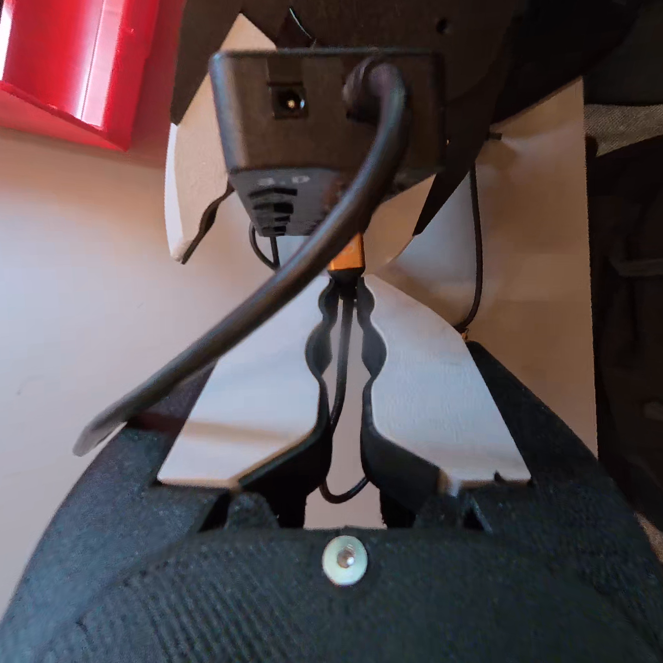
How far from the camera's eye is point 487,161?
0.271 m

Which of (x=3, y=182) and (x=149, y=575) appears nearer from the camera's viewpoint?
(x=149, y=575)

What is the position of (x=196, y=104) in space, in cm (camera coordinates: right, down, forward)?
(-4.4, -7.5, 11.8)

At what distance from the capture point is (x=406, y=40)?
0.356 feet

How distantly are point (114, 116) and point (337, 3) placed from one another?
0.172 metres

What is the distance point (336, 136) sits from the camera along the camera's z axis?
0.223ft

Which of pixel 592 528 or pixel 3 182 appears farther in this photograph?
pixel 3 182

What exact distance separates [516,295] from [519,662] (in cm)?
27.6

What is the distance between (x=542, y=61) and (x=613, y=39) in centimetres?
6.2

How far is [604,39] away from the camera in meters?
0.247

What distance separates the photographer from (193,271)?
0.270 m

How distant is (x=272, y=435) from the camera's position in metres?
0.073

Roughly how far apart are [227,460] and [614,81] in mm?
448

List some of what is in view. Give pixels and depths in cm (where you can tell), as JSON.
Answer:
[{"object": "orange USB plug", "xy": [348, 258]}, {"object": "black hub", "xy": [322, 121], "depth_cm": 6.7}, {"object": "white table", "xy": [0, 294], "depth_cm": 26.6}, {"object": "red box", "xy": [48, 6], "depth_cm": 24.6}]

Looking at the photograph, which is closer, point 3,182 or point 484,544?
point 484,544

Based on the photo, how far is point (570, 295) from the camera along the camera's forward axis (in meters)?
0.283

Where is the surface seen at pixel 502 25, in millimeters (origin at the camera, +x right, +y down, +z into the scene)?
(54, -97, 108)

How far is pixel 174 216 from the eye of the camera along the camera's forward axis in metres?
0.144
